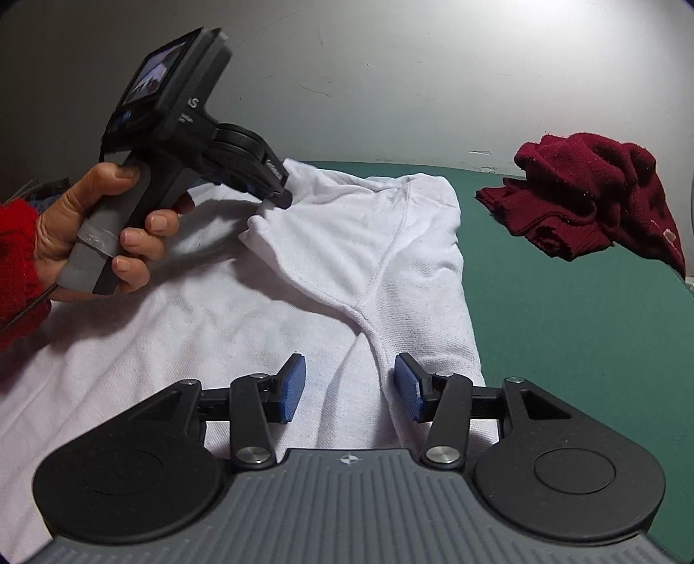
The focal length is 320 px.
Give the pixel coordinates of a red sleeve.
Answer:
(18, 265)

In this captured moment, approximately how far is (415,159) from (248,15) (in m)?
0.417

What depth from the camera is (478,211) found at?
0.358 m

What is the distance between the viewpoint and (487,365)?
0.175 metres

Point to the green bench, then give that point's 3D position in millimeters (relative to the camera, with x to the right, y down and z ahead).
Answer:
[564,339], at (148, 38, 186)

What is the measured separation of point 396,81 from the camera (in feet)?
1.489

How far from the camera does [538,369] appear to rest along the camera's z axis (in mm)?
168

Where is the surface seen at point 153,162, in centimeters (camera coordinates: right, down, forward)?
(-12.4, -7.6, 16.7)

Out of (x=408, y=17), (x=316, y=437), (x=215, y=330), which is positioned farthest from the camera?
(x=408, y=17)

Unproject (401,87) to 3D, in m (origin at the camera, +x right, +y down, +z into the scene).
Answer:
(0.085, -0.323, 0.458)

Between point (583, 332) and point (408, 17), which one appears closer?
point (583, 332)

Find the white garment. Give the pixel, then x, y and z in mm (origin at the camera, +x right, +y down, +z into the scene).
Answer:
(369, 260), at (12, -14, 203)

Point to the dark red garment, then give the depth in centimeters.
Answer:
[599,200], 27.4 centimeters

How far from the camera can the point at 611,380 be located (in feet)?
0.494

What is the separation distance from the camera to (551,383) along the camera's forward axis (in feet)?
0.522

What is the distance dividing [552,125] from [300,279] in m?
0.516

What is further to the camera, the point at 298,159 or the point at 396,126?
the point at 298,159

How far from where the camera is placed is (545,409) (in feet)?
0.232

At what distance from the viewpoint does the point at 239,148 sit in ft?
0.641

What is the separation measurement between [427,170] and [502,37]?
0.276 meters

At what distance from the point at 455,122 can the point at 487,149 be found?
2.85 inches
